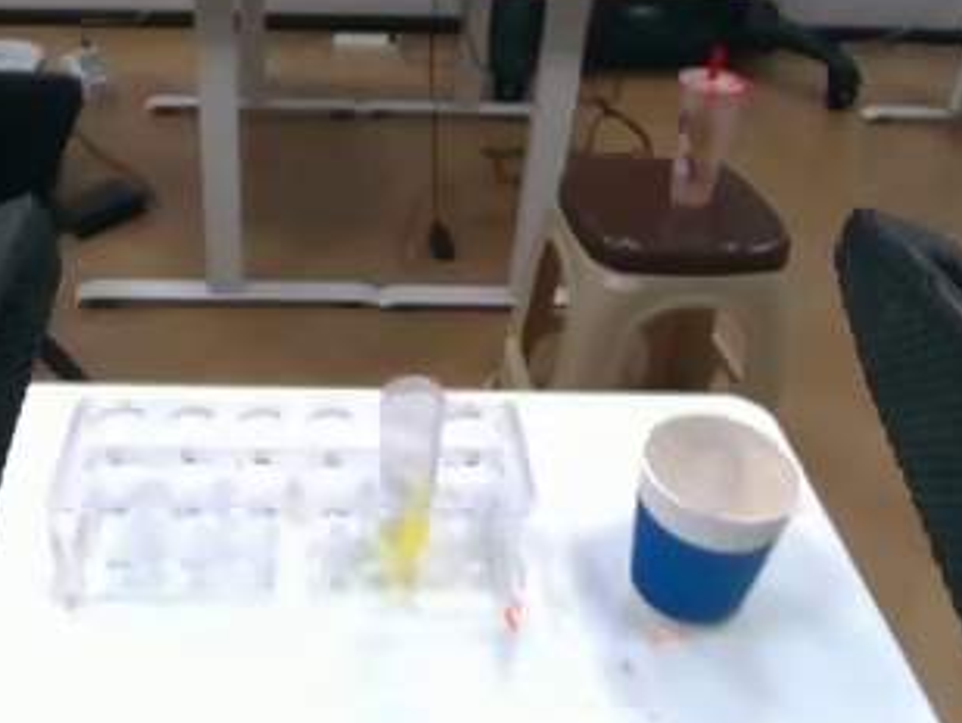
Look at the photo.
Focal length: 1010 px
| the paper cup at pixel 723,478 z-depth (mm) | 483 |
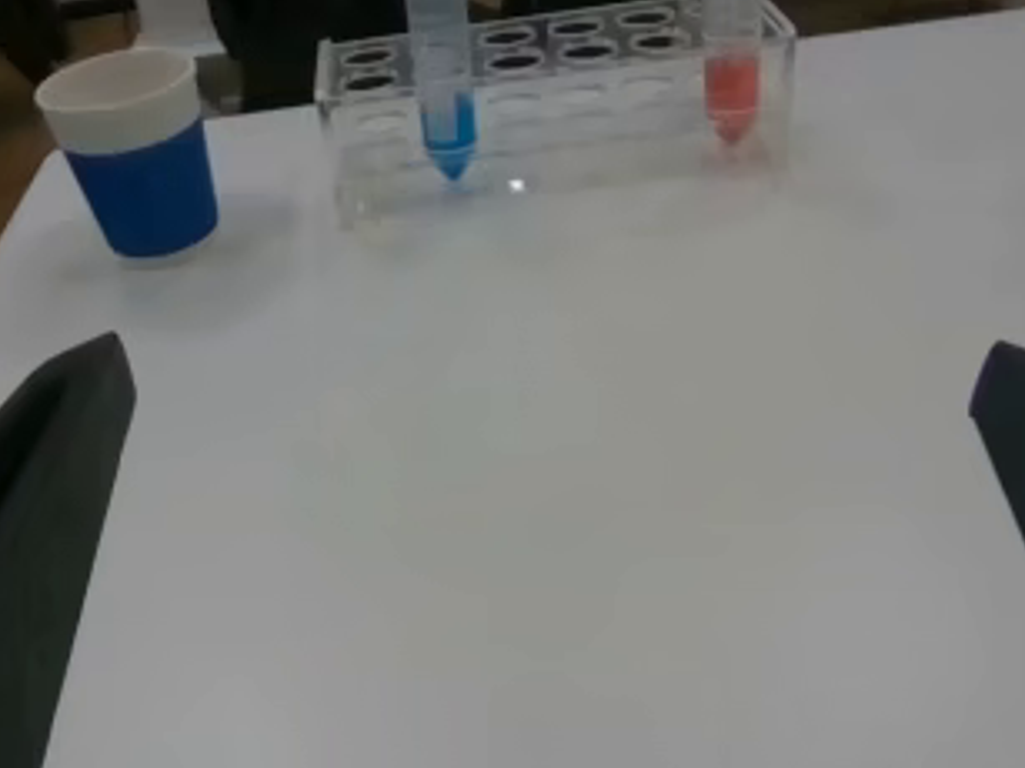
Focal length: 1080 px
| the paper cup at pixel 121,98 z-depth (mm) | 545 |
